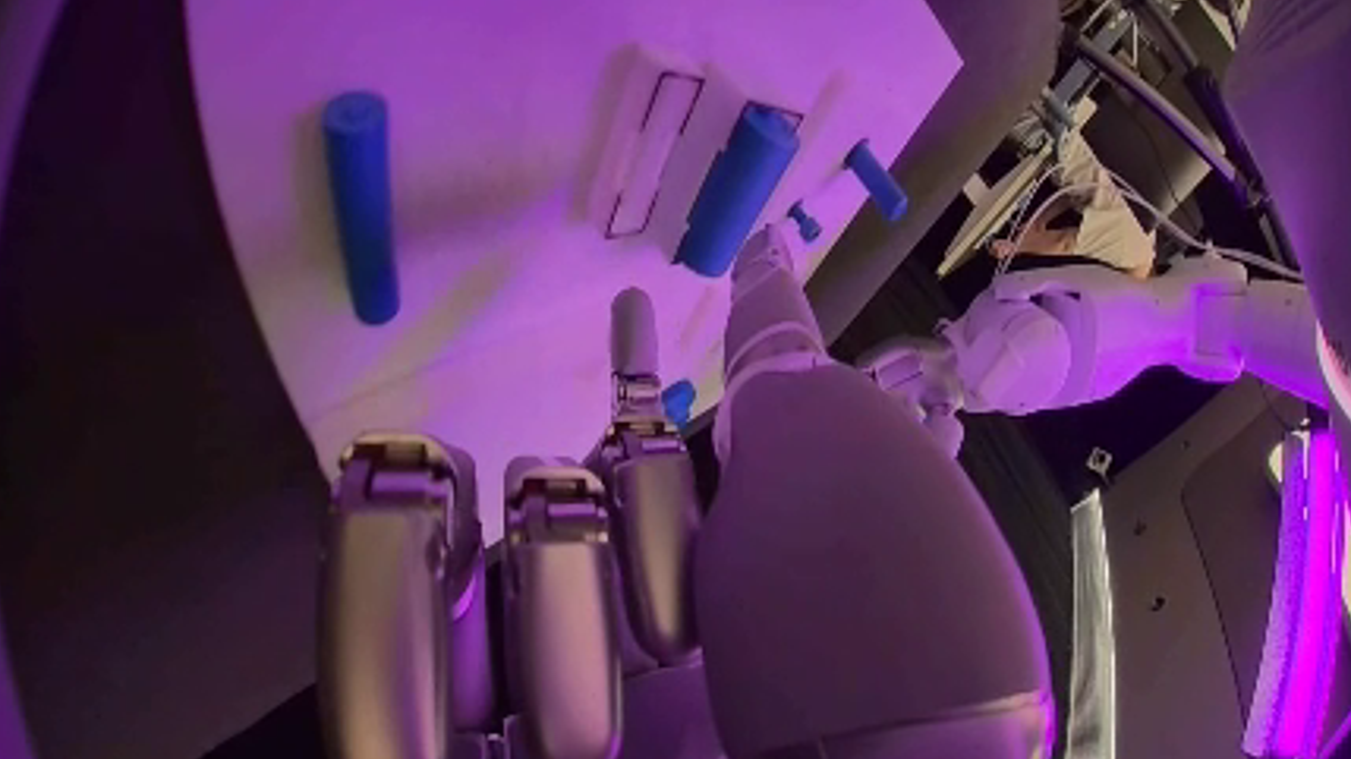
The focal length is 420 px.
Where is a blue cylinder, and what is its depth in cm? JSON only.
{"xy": [763, 140], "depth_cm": 13.1}
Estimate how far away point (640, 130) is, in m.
0.116
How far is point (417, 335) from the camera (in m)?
0.123
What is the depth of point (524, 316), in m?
0.160
